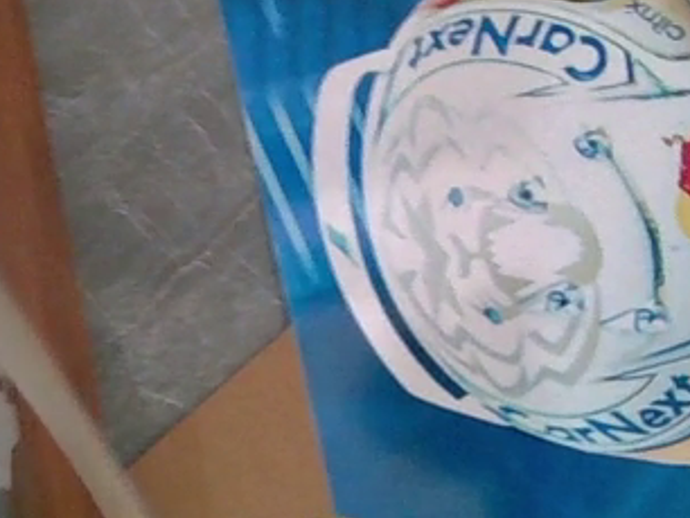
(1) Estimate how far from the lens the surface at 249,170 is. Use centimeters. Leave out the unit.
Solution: 20
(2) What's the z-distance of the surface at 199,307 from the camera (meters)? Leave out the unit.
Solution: 0.19
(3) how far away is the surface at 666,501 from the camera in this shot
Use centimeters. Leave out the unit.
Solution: 22
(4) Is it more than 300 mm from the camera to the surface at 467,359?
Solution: no
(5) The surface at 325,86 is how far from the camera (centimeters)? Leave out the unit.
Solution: 21
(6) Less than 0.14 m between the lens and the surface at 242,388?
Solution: no
